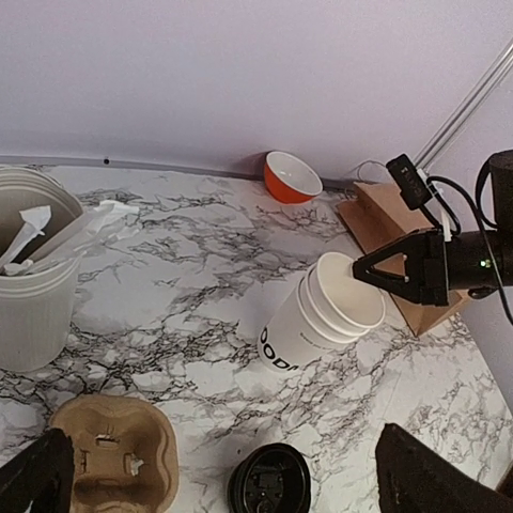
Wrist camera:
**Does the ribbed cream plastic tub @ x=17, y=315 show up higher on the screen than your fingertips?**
Yes.

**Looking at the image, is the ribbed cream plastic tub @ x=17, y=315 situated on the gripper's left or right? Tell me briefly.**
left

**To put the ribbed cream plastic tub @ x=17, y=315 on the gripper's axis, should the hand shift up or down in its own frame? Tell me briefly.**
Go down.

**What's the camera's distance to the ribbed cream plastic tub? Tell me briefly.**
That's 22.3 centimeters.

